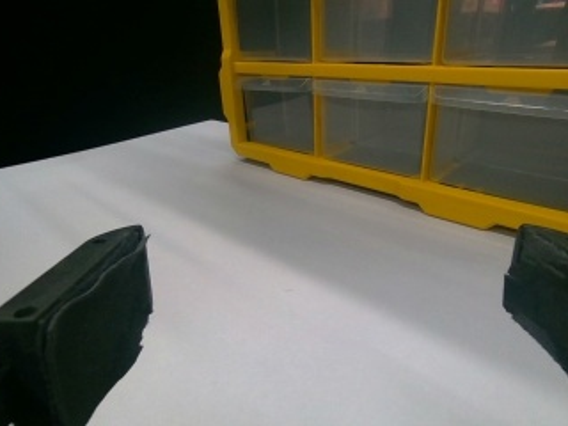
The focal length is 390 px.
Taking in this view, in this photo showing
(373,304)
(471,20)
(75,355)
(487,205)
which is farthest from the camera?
(487,205)

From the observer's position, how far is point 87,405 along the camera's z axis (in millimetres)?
63

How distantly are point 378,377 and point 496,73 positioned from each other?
0.707ft

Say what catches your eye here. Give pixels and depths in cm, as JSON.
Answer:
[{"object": "cabinet", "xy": [449, 75], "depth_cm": 28.2}]

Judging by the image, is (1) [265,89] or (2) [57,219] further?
(1) [265,89]

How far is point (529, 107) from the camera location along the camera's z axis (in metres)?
0.252

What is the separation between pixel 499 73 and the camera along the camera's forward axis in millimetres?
259

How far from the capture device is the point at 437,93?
0.293 meters

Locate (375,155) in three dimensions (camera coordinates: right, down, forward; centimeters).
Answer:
(8.6, -5.5, 36.3)

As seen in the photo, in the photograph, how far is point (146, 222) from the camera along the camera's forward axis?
35.3cm

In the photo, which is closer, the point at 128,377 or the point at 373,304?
the point at 128,377

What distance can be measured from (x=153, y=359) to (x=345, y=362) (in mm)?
99

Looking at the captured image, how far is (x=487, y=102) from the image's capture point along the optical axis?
0.270m

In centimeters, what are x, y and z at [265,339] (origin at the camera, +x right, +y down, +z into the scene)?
(-1.0, 6.9, 21.0)

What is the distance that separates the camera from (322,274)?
26.4 centimetres

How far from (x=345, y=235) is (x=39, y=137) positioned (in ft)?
1.960

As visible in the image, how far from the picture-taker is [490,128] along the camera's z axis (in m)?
0.282

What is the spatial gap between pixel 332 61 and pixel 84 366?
348mm
